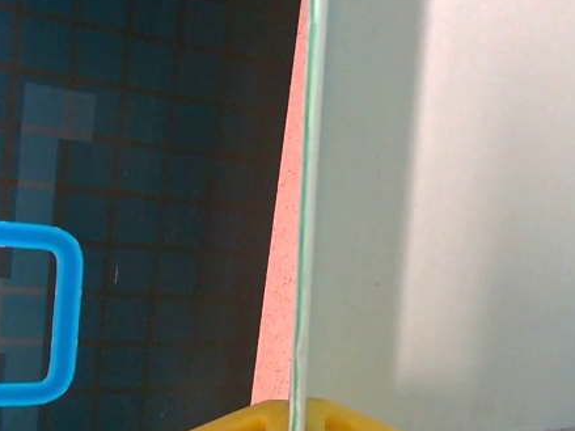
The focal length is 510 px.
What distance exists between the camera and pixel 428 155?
139mm

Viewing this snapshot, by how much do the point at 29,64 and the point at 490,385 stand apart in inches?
13.38

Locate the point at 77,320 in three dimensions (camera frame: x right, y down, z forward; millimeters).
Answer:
(-154, 77, 369)

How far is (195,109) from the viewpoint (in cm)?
38.4

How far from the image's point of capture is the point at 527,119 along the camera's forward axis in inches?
5.66

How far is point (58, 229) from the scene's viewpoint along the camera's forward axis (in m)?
0.359

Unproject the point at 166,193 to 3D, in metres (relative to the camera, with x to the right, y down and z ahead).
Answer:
(-0.090, -0.016, 0.382)

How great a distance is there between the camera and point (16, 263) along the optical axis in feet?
1.155

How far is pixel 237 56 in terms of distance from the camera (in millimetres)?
391

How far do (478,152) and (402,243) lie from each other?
3.4 cm

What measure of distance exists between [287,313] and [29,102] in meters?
0.229

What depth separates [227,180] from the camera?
1.302ft

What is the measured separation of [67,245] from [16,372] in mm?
99

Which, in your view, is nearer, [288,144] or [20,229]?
[20,229]

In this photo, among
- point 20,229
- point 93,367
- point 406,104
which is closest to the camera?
point 406,104

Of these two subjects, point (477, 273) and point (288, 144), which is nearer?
point (477, 273)

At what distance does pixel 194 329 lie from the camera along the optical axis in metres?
0.399

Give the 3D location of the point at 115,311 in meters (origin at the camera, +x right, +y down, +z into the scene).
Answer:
(-0.128, 0.072, 0.378)

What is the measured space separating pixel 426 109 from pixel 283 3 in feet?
0.968

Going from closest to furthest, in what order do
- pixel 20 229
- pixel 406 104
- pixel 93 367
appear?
pixel 406 104 → pixel 20 229 → pixel 93 367

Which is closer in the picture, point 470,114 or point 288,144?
point 470,114

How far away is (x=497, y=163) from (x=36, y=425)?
371 millimetres

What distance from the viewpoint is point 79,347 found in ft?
1.218
